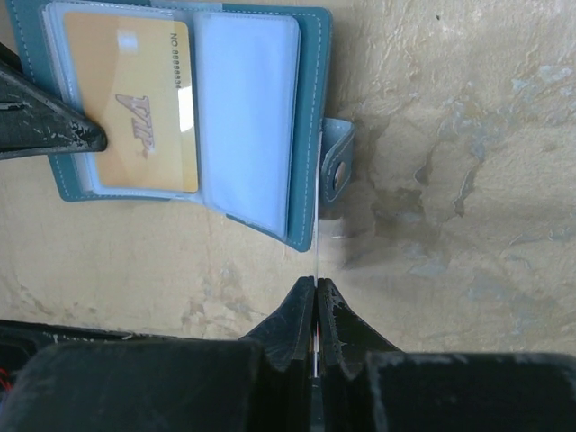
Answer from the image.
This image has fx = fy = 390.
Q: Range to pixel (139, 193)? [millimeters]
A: About 225 millimeters.
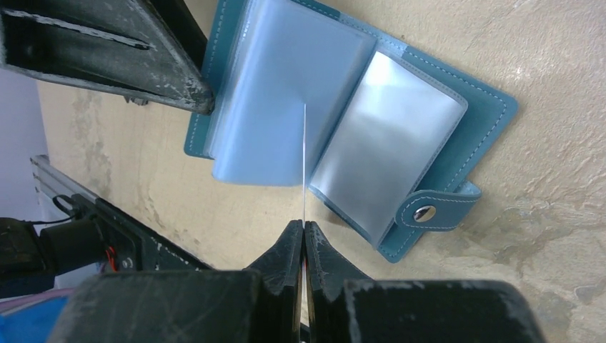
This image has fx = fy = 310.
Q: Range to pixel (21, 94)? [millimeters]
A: About 535 millimeters.
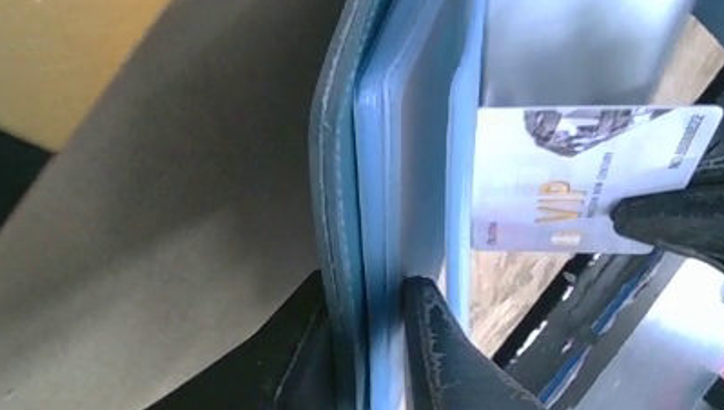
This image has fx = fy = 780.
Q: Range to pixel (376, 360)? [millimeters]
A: About 135 millimeters.
